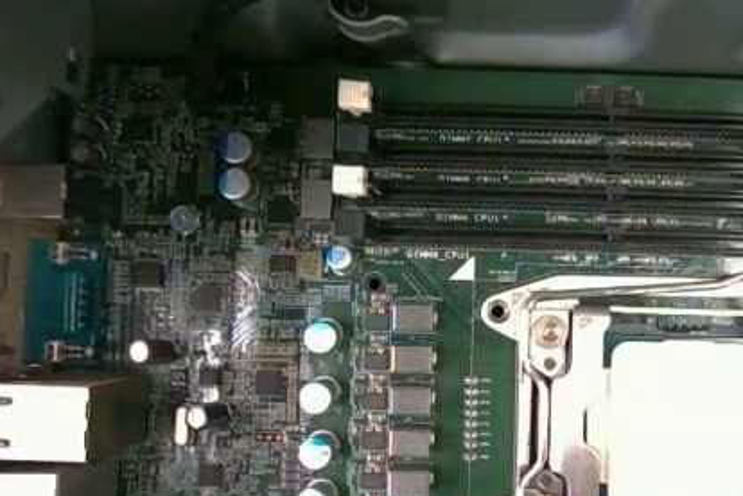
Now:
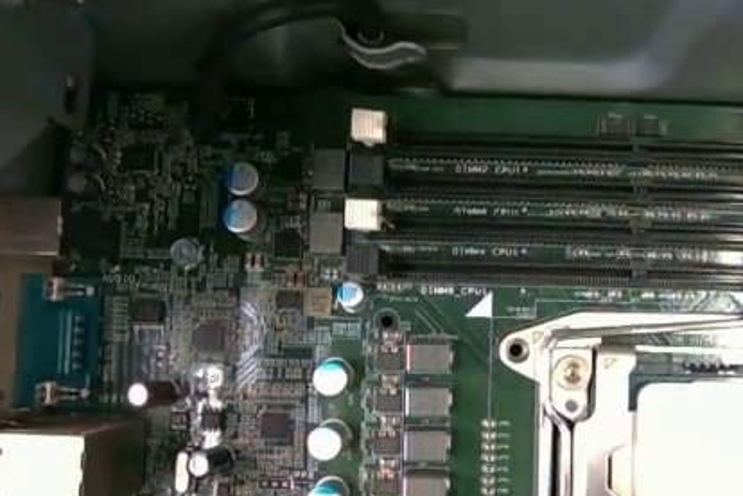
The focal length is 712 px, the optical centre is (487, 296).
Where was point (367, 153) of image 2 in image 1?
[354, 122]
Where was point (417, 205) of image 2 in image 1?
[403, 173]
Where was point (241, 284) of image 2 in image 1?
[236, 249]
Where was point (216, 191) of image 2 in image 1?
[212, 160]
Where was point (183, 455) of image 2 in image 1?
[183, 409]
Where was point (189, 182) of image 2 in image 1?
[186, 151]
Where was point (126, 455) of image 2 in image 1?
[129, 410]
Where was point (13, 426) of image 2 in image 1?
[23, 379]
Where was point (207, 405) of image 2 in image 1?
[204, 363]
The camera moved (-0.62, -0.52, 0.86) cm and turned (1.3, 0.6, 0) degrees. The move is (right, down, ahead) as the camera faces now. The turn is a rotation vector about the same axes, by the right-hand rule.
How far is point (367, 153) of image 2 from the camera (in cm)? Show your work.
Same point in image 1: (354, 122)
Lens distortion: small
Corrected for the turn = (354, 122) rotated by (-1.3, -0.6, 0) degrees = (347, 139)
Disparity in x = 347 - 367 = -20 px
Pixels from centre = 347 - 487 = -140 px
Depth = (focal length * move right - pixels from centre * move ahead) / disparity = (712 * (-0.62) - (-140) * 0.86) / (-20) = (-441.44 - (-120.4)) / (-20) = -321.04 / (-20) = 16.1 cm
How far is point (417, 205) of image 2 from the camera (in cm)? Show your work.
Same point in image 1: (403, 173)
Lens distortion: small
Corrected for the turn = (403, 173) rotated by (-1.3, -0.6, 0) degrees = (396, 189)
Disparity in x = 396 - 417 = -21 px
Pixels from centre = 396 - 487 = -91 px
Depth = (focal length * move right - pixels from centre * move ahead) / disparity = (712 * (-0.62) - (-91) * 0.86) / (-21) = (-441.44 - (-78.26)) / (-21) = -363.18 / (-21) = 17.3 cm
